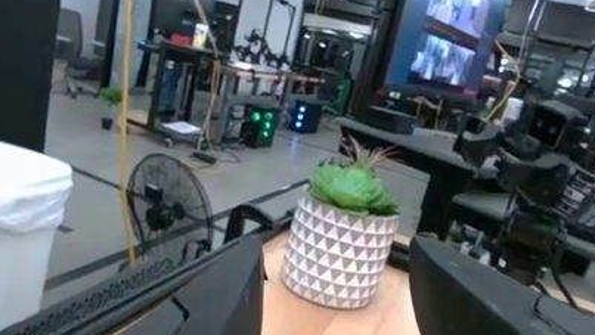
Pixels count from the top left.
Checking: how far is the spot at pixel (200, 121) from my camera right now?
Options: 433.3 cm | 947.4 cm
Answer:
433.3 cm
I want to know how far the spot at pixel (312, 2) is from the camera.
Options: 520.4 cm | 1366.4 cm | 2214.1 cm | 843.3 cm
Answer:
520.4 cm
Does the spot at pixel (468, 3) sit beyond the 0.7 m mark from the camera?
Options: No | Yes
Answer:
Yes
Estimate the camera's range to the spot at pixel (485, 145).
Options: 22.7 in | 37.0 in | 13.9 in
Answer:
22.7 in
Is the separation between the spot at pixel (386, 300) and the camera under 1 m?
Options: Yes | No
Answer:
Yes
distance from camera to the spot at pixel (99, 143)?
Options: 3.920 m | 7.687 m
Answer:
3.920 m
